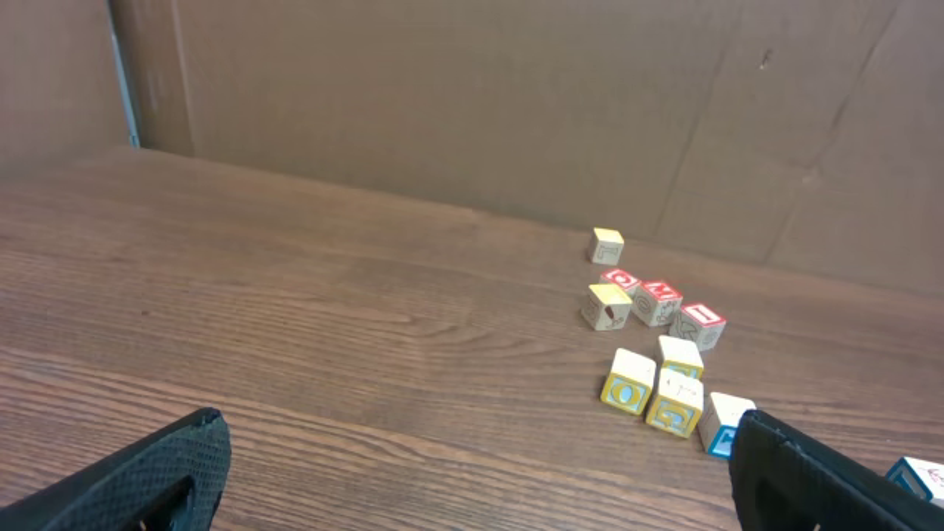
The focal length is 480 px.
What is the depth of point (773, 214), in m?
0.58
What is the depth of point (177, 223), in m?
0.48
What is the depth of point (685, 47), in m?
0.51
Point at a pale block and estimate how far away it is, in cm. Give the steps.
Position in the image: (627, 388)
Edge pixels: (620, 409), (639, 355)
Apparent size = √((639 − 620)² + (409 − 355)²) = 57 px
Real size ≈ 4.1 cm
Distance from the camera = focal length × real size / apparent size = 480 × 4.1 / 57 = 34.5 cm
